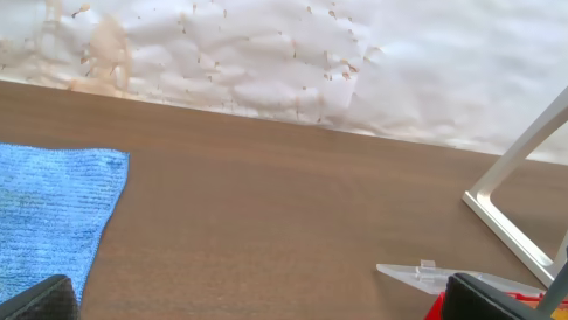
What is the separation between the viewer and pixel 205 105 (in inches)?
23.92

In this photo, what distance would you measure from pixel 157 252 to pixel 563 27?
0.740m

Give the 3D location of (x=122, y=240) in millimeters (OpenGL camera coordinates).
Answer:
(-144, -72, -326)

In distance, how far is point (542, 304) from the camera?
27.3 centimetres

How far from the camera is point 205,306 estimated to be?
29.2 centimetres

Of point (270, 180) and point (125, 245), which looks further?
point (270, 180)

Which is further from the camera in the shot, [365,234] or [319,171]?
[319,171]

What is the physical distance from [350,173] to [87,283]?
0.367 m

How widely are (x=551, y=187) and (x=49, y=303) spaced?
0.786m

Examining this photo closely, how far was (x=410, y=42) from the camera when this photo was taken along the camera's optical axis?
24.76 inches

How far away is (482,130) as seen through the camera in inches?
28.98

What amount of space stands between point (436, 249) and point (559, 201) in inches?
13.28

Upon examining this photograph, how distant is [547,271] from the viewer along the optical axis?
0.434m

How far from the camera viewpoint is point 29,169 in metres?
0.365

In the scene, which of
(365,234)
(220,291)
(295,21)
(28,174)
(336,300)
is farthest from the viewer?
(295,21)

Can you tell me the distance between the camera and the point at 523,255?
0.457m

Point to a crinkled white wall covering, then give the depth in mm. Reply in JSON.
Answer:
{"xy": [234, 16], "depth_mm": 554}

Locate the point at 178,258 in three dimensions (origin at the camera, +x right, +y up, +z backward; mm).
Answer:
(-93, -87, -325)
